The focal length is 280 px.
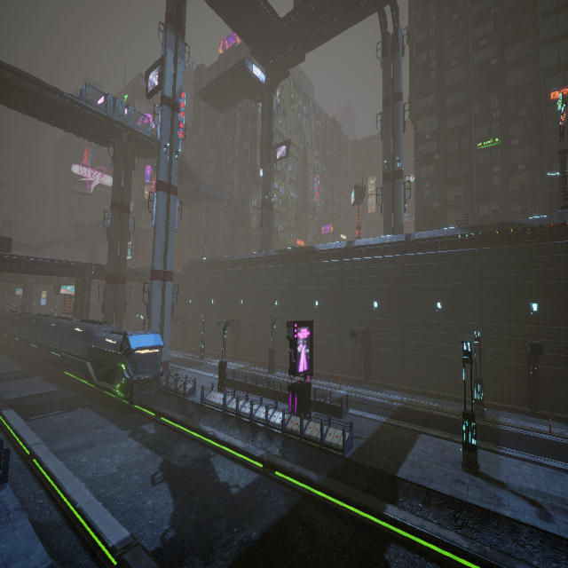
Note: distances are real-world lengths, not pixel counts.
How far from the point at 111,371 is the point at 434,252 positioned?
28136mm

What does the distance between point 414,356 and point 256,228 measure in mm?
39801

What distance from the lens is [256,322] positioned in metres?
36.8

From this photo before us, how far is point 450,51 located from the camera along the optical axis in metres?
35.7

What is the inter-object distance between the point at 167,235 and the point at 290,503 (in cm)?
2556

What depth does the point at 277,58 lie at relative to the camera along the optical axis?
127 feet

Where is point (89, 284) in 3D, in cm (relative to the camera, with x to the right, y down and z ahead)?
(-2677, 6, 3903)

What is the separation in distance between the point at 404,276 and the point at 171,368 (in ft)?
82.9

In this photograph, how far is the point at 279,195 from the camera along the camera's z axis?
206ft

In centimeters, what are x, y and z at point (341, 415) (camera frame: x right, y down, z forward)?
(358, 824, 1775)

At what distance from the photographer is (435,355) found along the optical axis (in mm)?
24203

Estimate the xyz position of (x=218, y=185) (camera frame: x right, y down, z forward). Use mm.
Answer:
(-13939, -20956, 60688)

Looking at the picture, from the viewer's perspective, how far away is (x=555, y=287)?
20031mm

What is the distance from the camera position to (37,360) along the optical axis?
1446 inches

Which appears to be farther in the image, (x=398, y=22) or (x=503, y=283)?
(x=398, y=22)

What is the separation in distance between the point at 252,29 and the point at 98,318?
64.1m

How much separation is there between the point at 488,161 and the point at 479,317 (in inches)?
768

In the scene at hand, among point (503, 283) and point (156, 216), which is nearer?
point (503, 283)

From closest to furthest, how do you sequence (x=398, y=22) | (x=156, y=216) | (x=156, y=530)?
(x=156, y=530) → (x=156, y=216) → (x=398, y=22)

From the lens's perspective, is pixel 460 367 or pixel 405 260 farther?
pixel 405 260

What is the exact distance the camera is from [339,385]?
990 inches

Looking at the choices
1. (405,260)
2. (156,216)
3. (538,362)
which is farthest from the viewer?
(156,216)

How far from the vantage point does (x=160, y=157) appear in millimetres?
28672
